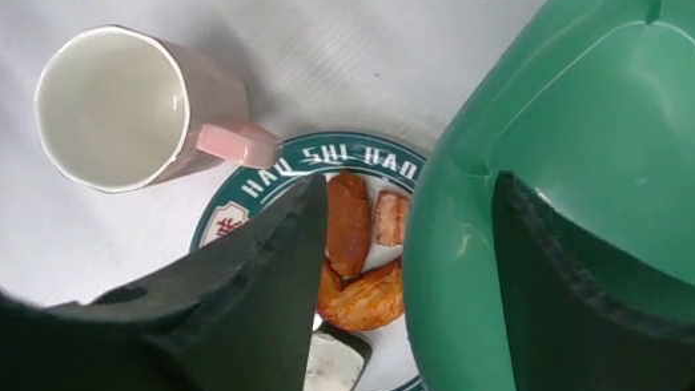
Estimate the straight-line distance from the gripper tips to the mug at (141, 105). A rough figure will do.
Answer: 0.26 metres
